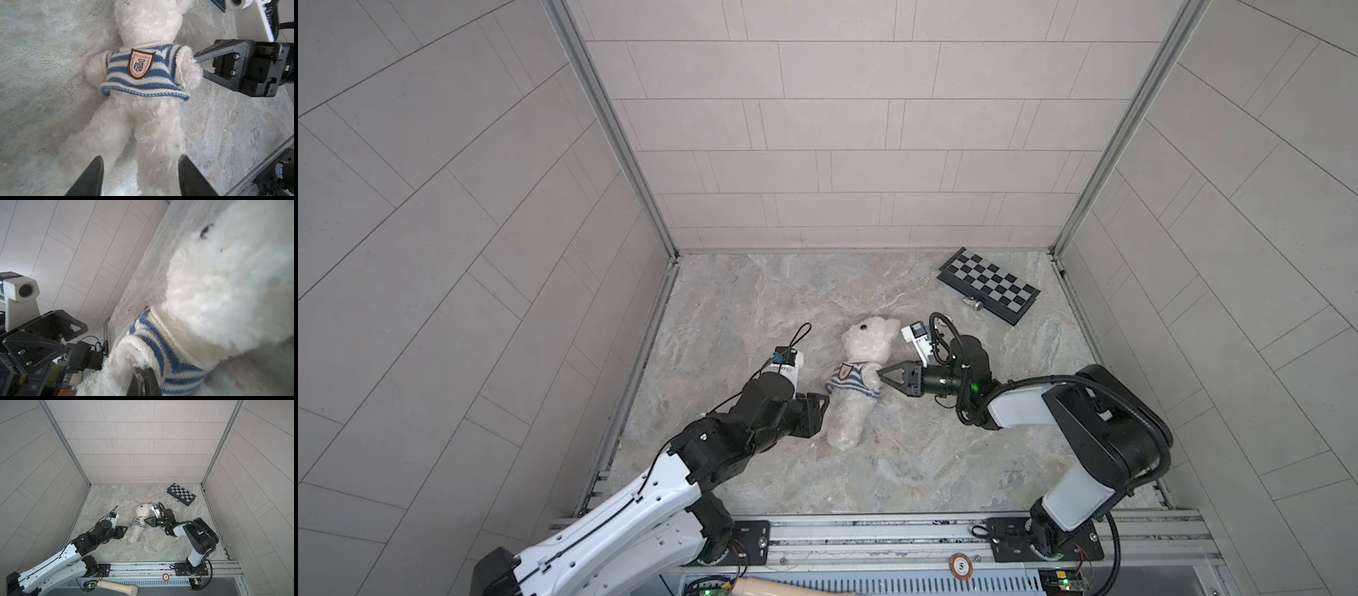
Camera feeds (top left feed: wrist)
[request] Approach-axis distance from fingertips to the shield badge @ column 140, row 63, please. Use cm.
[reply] 11.8 cm
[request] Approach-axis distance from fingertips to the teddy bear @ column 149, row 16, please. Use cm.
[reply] 17.4 cm
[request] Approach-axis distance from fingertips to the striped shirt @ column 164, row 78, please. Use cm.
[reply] 9.9 cm
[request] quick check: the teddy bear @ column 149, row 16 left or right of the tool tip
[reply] right
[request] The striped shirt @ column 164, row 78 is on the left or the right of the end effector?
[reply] right
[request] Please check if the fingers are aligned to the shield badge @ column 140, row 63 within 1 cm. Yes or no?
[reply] no
